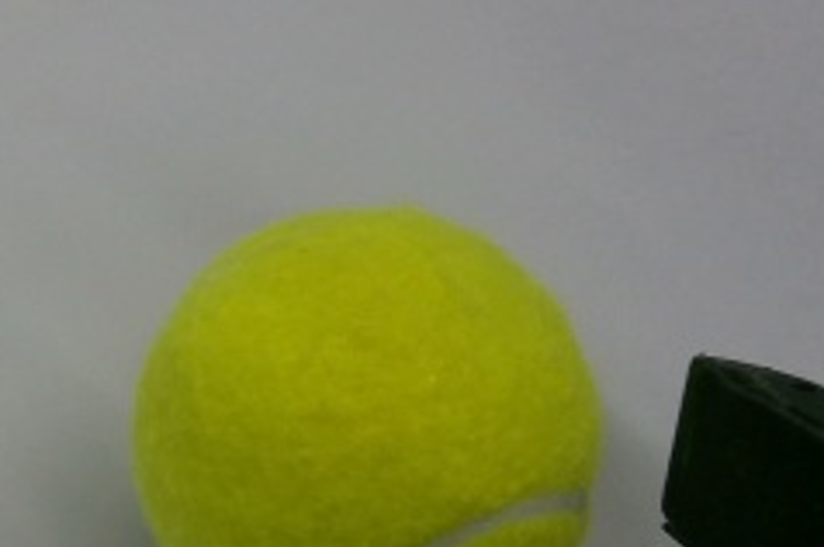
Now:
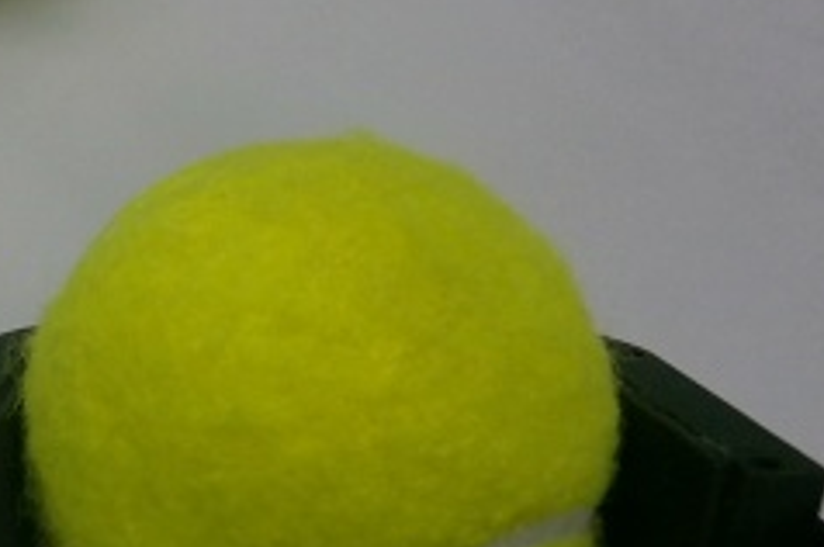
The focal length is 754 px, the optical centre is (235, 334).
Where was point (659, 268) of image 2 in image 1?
[474, 145]
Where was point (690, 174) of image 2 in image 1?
[503, 57]
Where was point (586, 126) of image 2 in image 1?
[397, 23]
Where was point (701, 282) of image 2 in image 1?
[517, 153]
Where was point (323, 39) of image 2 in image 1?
out of view
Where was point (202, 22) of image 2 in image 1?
out of view
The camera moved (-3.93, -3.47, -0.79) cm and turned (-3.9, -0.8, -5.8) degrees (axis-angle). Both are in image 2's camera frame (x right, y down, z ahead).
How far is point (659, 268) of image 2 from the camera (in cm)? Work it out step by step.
Match in image 1: (474, 145)
Lens distortion: small
With the camera's turn undone = (474, 145) rotated by (3.9, 0.8, 5.8) degrees = (511, 115)
Disparity in y = 115 - 268 = -153 px
Pixels from centre = 115 - 334 = -219 px
Depth = (focal length * move down - pixels from centre * move ahead) / disparity = (754 * (-3.47) - (-219) * (-0.79)) / (-153) = (-2616.38 - 173.01) / (-153) = -2789.39 / (-153) = 18.2 cm
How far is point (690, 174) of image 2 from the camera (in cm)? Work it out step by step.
Match in image 1: (503, 57)
Lens distortion: small
With the camera's turn undone = (503, 57) rotated by (3.9, 0.8, 5.8) degrees = (552, 26)
Disparity in y = 26 - 174 = -148 px
Pixels from centre = 26 - 334 = -308 px
Depth = (focal length * move down - pixels from centre * move ahead) / disparity = (754 * (-3.47) - (-308) * (-0.79)) / (-148) = (-2616.38 - 243.32) / (-148) = -2859.7 / (-148) = 19.3 cm
